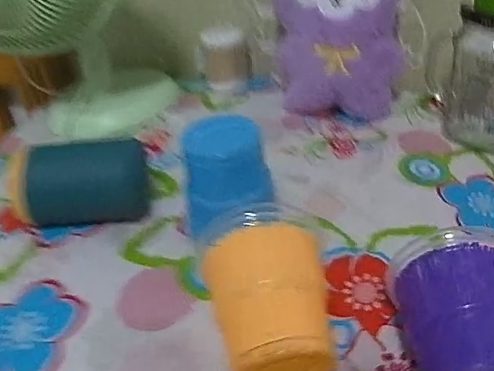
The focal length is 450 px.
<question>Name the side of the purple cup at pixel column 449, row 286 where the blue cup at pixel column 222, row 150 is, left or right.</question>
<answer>Left</answer>
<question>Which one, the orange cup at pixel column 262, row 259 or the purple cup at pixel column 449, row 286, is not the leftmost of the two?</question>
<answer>The purple cup</answer>
